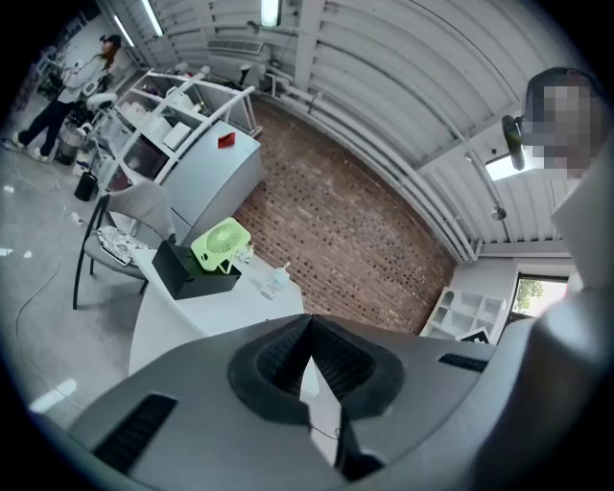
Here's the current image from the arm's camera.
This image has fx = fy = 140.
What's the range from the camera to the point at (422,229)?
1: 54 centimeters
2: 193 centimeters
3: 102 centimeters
2
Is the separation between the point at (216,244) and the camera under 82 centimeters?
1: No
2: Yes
2
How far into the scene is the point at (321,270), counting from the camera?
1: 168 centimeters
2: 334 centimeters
1
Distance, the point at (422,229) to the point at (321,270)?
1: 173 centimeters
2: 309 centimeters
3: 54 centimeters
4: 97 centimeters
1
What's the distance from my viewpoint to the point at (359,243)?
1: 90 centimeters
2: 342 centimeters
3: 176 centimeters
3
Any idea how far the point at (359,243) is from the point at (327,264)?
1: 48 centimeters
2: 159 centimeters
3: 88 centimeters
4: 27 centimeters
1
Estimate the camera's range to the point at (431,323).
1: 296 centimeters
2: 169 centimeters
2
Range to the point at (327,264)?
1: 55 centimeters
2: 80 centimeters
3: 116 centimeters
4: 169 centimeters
4
